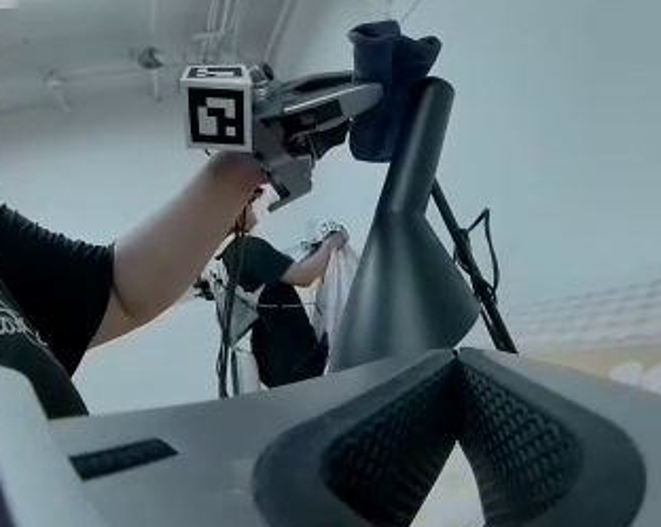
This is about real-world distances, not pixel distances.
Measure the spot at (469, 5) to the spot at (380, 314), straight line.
1279 millimetres or so.
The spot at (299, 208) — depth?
About 2956 millimetres from the camera.
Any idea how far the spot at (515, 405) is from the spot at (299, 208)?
I'd say 2948 millimetres.
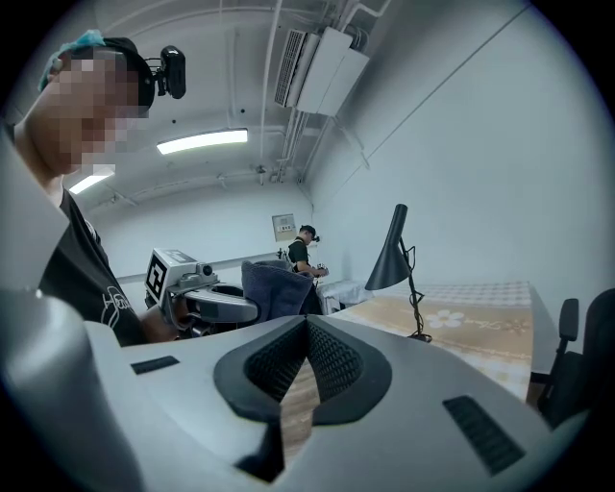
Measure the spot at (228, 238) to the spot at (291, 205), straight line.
1475 millimetres or so.
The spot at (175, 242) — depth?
About 2270 millimetres from the camera.
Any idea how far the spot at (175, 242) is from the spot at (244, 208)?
I'd say 1576 millimetres.
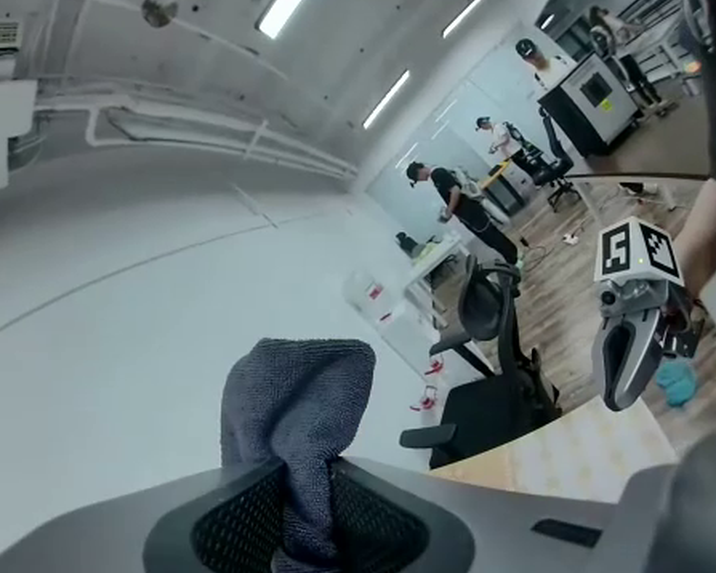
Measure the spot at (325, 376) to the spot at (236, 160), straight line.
3494 millimetres or so.
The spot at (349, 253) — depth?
About 2924 millimetres from the camera.
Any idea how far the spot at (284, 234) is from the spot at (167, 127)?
I'd say 1254 millimetres.
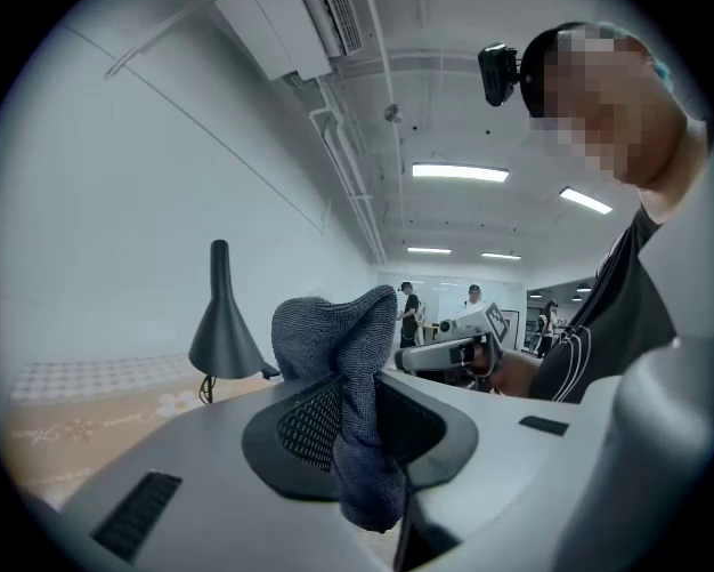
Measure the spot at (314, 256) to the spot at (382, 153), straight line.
2225 millimetres or so.
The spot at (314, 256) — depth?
About 2346 millimetres from the camera.
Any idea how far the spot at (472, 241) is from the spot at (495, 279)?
I'd say 1414 millimetres.
